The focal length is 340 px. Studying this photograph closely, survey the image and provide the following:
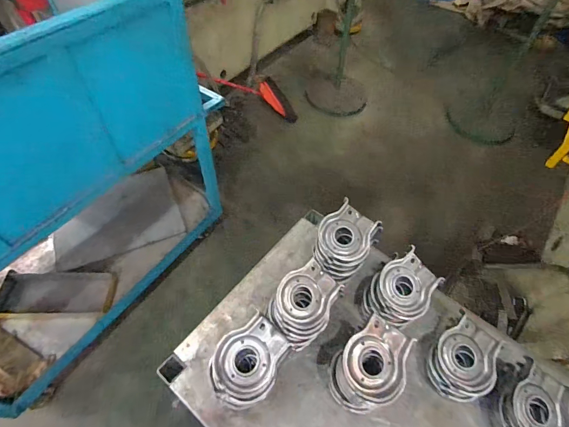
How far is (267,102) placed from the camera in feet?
6.85

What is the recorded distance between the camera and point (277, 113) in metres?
2.10

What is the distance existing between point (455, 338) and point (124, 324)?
1257 millimetres

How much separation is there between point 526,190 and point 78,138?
1811 millimetres

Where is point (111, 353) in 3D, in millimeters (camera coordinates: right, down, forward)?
(-676, 544, 1390)

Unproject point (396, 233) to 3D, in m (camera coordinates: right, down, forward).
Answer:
(0.670, 0.113, 1.973)

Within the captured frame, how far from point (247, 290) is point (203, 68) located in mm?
1511

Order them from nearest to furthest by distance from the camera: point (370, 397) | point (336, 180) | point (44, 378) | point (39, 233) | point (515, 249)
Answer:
point (370, 397) → point (39, 233) → point (44, 378) → point (515, 249) → point (336, 180)

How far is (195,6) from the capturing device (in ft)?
5.16

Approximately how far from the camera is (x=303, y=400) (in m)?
0.65

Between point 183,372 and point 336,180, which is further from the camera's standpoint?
point 336,180

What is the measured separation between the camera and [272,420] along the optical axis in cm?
62.9

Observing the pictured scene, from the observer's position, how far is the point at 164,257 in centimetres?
144.0

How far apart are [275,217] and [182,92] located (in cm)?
86.1

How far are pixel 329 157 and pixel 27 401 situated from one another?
5.556 ft

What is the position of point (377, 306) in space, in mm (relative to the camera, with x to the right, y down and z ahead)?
(188, 183, 674)

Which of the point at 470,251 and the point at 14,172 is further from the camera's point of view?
the point at 470,251

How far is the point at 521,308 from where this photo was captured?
124.6 cm

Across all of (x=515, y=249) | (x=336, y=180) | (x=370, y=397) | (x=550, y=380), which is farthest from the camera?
(x=336, y=180)

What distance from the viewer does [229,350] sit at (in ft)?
1.95

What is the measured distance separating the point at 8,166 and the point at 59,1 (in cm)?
69.3

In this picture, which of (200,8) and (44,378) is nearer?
(44,378)

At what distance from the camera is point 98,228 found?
1.47m
